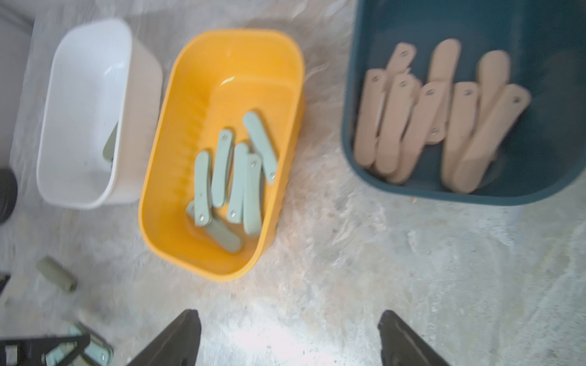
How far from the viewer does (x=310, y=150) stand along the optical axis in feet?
0.894

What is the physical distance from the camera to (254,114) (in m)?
0.283

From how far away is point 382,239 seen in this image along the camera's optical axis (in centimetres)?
23.8

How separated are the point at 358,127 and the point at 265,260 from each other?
0.185 m

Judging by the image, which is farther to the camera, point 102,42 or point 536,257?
point 102,42

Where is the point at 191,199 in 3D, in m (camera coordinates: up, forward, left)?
(-0.022, 0.303, 0.145)

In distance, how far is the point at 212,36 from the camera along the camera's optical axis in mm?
253

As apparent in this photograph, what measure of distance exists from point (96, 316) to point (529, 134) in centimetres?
60.2

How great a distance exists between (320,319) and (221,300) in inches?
5.24

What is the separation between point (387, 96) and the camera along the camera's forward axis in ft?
0.786

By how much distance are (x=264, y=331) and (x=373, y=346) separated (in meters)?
0.126

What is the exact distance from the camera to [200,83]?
0.957 ft

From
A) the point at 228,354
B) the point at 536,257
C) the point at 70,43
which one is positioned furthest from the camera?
the point at 70,43

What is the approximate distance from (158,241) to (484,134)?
13.96 inches

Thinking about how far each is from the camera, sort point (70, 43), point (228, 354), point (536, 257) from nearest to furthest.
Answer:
point (536, 257) < point (228, 354) < point (70, 43)

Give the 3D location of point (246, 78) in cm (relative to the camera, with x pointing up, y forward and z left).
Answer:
(13.4, 30.3, 6.5)

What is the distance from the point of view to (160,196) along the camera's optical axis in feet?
0.877

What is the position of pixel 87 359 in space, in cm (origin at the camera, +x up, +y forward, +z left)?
(-26.8, 32.6, 33.6)

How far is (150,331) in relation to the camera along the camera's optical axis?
0.303 m

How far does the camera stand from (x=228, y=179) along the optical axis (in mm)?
286

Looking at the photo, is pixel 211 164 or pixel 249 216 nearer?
pixel 249 216

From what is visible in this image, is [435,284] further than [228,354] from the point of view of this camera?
No

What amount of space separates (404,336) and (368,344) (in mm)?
195
